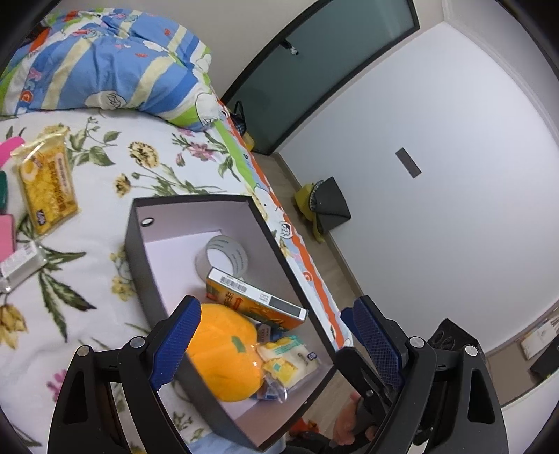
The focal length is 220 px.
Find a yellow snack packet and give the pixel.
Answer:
[49, 188]

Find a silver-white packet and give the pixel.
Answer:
(21, 262)

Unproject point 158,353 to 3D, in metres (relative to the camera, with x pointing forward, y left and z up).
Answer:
(0.065, 0.046, -0.045)

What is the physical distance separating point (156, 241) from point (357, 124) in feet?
6.092

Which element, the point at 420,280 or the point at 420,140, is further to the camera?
the point at 420,280

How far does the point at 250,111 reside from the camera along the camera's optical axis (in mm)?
1454

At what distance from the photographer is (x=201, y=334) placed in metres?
0.223

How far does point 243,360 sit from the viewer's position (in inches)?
9.01

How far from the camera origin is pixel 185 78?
417 millimetres

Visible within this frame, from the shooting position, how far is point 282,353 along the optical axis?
0.902 ft

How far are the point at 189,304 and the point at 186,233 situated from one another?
294 mm

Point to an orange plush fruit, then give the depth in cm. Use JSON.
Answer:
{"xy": [223, 352], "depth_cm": 21.8}

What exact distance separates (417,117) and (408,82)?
1.189 feet

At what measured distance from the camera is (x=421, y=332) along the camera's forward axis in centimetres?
149.7

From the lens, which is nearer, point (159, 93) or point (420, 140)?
point (159, 93)

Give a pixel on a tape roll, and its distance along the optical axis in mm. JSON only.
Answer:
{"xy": [227, 253], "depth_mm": 407}

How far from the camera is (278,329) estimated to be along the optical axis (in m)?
0.322

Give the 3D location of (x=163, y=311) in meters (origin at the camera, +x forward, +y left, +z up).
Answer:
(0.181, 0.112, -0.072)

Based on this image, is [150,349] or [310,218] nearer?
[150,349]

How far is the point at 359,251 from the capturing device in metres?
1.793

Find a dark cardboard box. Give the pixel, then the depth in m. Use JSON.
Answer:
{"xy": [137, 244], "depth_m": 0.207}

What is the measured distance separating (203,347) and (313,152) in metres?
1.981

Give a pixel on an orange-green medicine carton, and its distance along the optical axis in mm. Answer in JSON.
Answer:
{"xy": [255, 302], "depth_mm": 276}
